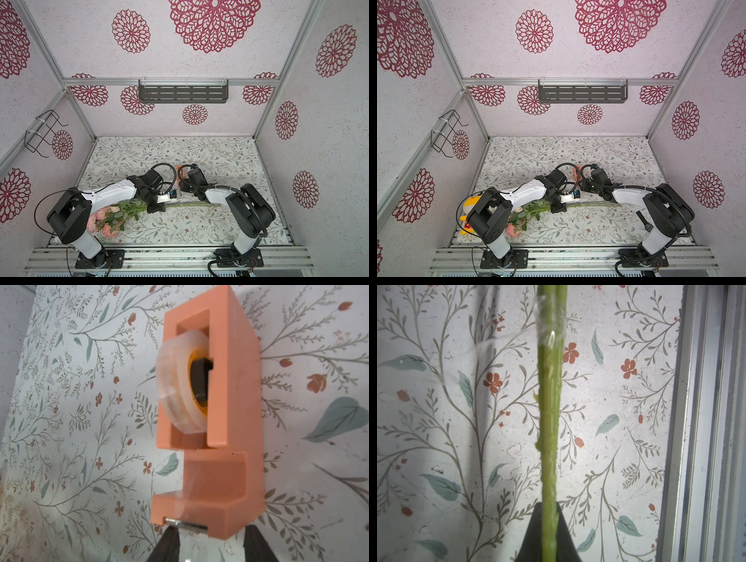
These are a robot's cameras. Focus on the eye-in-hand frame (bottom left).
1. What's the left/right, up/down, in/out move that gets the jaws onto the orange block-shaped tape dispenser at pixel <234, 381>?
9 mm right; 67 mm up; 29 mm forward.
